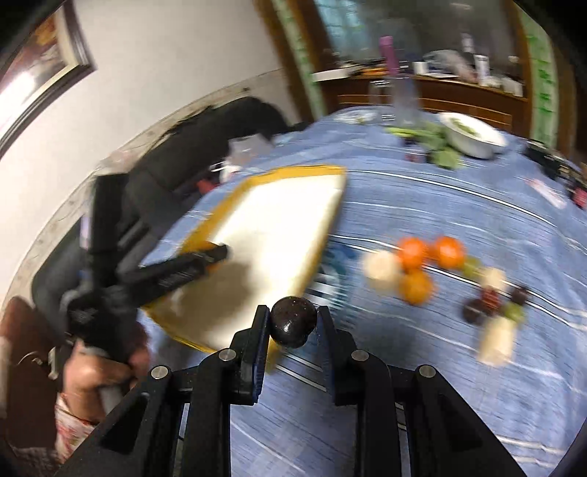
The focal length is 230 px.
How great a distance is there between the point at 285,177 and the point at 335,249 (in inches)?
6.95

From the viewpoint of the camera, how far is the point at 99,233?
110mm

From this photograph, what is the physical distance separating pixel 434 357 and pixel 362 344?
0.224ft

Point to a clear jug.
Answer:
[403,99]

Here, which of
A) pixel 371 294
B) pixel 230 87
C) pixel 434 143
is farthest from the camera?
pixel 230 87

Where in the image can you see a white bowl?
[473, 138]

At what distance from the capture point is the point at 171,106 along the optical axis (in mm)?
984

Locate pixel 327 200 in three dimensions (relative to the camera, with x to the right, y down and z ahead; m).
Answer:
(0.058, -0.080, 0.333)

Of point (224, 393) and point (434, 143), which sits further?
point (434, 143)

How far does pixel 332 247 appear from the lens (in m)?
0.27

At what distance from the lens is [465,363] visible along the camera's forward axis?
0.13 metres

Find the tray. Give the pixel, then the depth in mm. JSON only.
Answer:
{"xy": [279, 216], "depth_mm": 342}

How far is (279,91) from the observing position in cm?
143.5

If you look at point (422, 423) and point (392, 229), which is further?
point (392, 229)

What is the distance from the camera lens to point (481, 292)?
0.513 feet

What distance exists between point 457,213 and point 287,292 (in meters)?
0.25

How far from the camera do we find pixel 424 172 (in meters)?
0.30

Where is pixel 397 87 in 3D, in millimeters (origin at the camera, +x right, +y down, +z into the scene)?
(241, -372, 361)

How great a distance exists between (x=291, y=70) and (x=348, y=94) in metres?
0.49

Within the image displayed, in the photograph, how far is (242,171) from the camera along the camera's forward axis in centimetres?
48.8

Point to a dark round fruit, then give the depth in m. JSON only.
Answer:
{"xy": [294, 322], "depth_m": 0.111}
